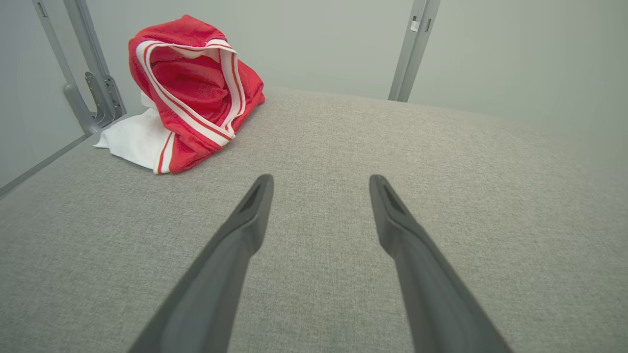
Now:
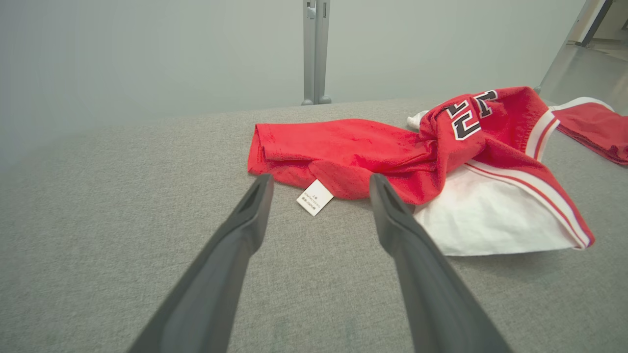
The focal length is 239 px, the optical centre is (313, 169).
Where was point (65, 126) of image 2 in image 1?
hidden
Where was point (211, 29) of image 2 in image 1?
[324, 25]
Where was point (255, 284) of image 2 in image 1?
[350, 198]
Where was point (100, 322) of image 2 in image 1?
[234, 189]
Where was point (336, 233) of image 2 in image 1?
[420, 186]
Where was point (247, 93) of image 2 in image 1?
[337, 87]
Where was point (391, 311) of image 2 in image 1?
[463, 250]
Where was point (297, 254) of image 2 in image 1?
hidden
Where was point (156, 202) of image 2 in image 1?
[276, 131]
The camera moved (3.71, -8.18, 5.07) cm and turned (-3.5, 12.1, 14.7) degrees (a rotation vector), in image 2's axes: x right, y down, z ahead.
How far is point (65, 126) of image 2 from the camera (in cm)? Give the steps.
Same point in image 1: hidden, so can't triangulate
Estimated depth ~ 64.0 cm
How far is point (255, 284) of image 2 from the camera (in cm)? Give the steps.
Same point in image 1: (350, 198)
Lens distortion: small
Corrected for the turn = (350, 198) rotated by (3.5, -12.1, -14.7) degrees = (304, 179)
Shift in y = 179 - 284 = -105 px
Pixels from centre = 179 - 169 = 10 px
Depth = (focal length * move down - pixels from centre * move ahead) / shift = (239 * (-8.18) - 10 * 5.07) / (-105) = (-1955.02 - 50.7) / (-105) = -2005.72 / (-105) = 19.1 cm
